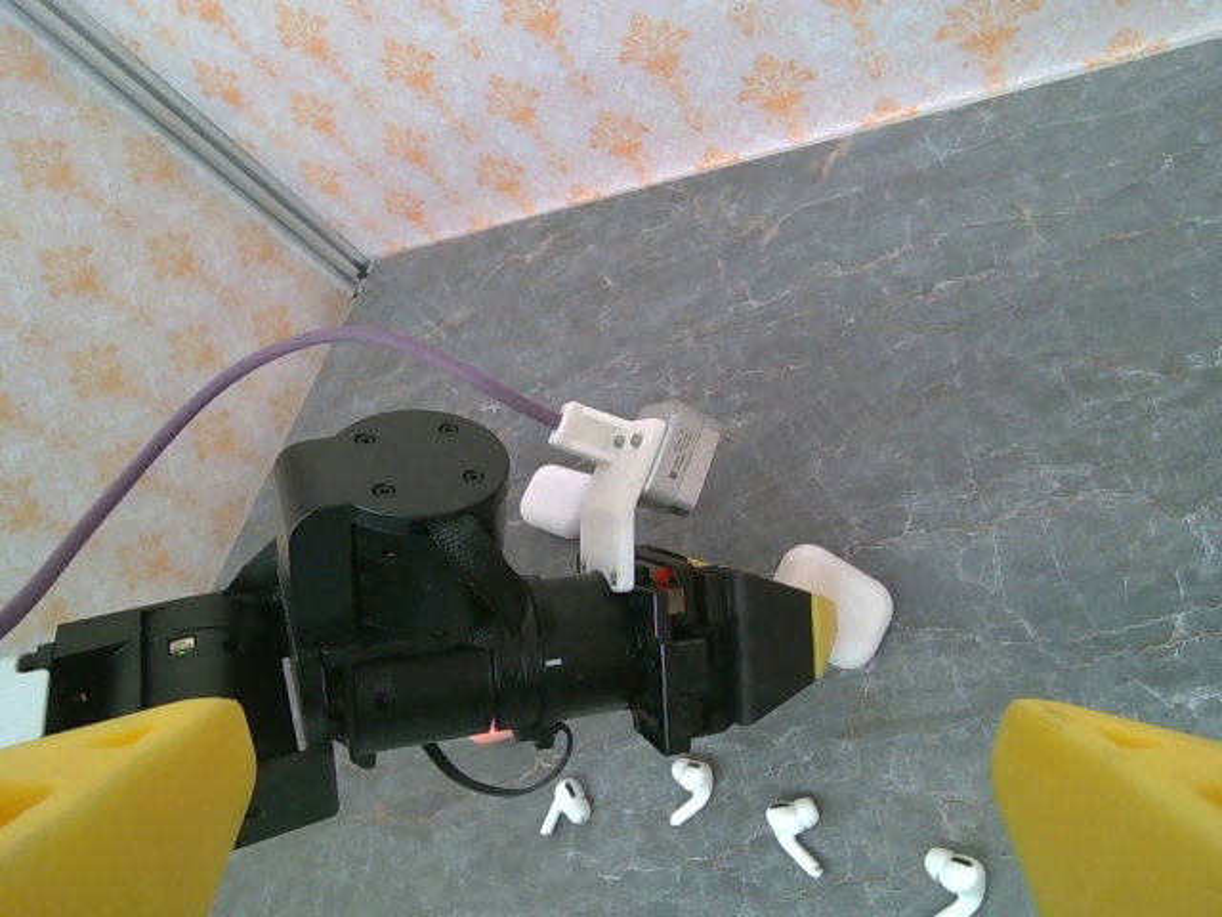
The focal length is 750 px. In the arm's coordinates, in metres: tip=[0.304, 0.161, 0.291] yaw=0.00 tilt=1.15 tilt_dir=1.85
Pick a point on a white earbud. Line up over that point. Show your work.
White earbud: at (795, 816)
Spot straight below the gripper: (1004, 896)
Gap right in the image ≈ -0.075 m
Gap up in the image ≈ 0.034 m
Image right, in the arm's axes = (cos(yaw), sin(yaw)) = (cos(0.00), sin(0.00)) = (1.000, 0.000)
Image up, in the arm's axes = (-sin(yaw), cos(yaw)) = (0.000, 1.000)
Move = gap right * image right + gap up * image up = -0.075 * (1.000, 0.000) + 0.034 * (0.000, 1.000) = (-0.075, 0.034) m
Goal = tip + move = (0.304, 0.161) + (-0.075, 0.034) = (0.229, 0.195) m
Distance to move = sqrt((-0.075)^2 + 0.034^2) = 0.082 m
Lined up before the move (within 0.02 m)? 0.082 >= 0.02, so no
